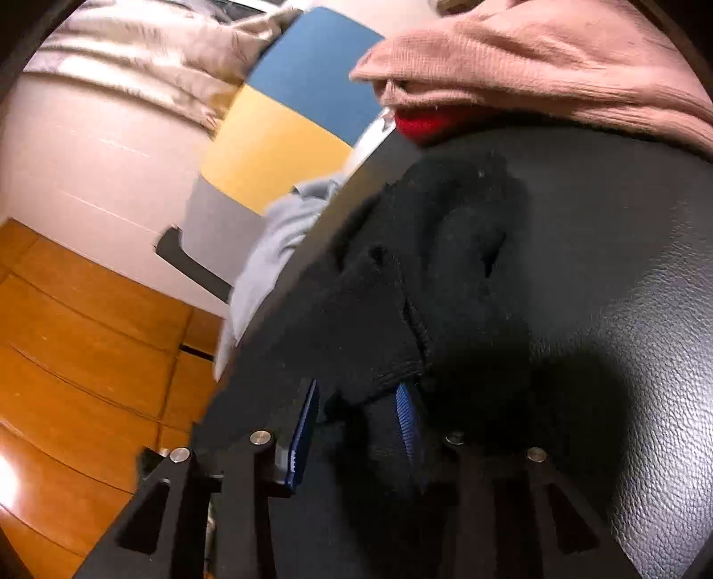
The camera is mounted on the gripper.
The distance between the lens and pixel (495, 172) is 0.14 m.
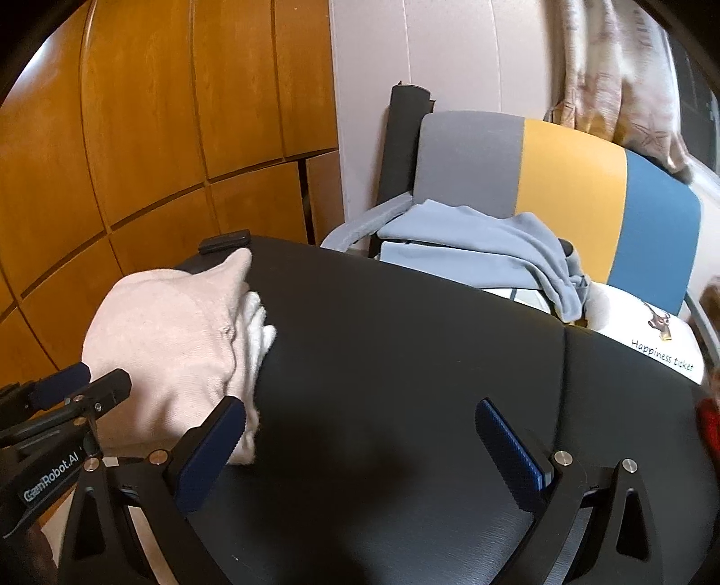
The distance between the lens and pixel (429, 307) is 0.41 m.
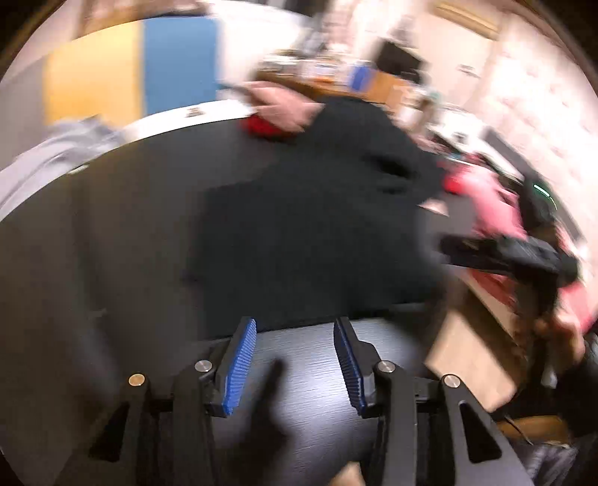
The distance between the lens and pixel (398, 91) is 1.47 m.
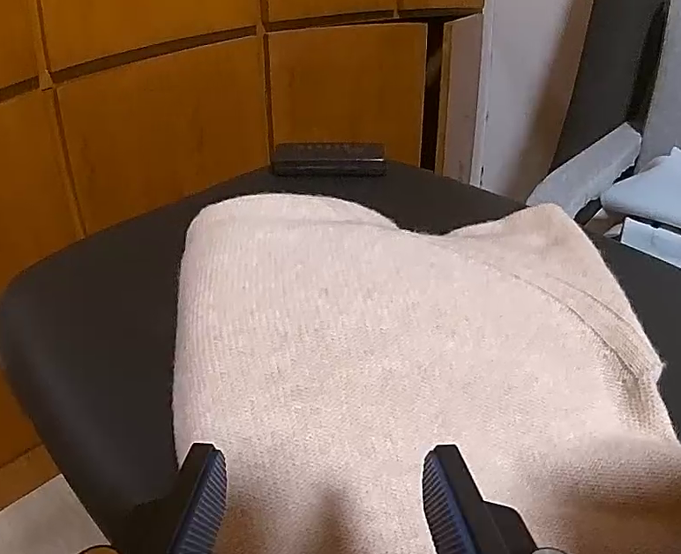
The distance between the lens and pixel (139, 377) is 0.38 m.
